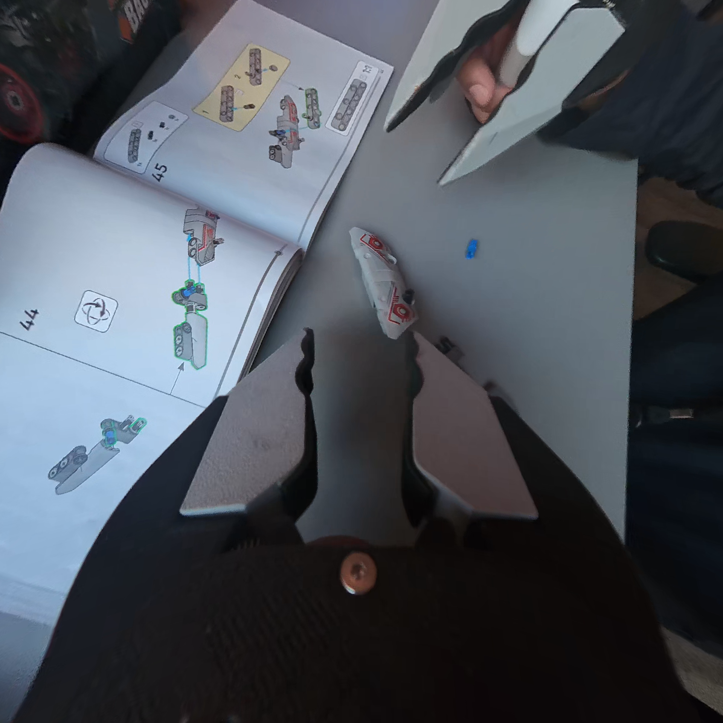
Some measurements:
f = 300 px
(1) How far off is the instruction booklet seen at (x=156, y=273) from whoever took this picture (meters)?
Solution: 0.142 meters
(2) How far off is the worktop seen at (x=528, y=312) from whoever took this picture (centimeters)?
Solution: 21.1 centimeters
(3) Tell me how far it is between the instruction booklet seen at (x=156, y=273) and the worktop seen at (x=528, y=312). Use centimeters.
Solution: 22.3 centimeters
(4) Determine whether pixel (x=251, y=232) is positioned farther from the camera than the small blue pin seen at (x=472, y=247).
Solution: no
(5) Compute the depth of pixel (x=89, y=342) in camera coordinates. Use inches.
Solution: 5.5 inches
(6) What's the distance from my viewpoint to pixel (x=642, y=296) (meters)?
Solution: 1.266 meters
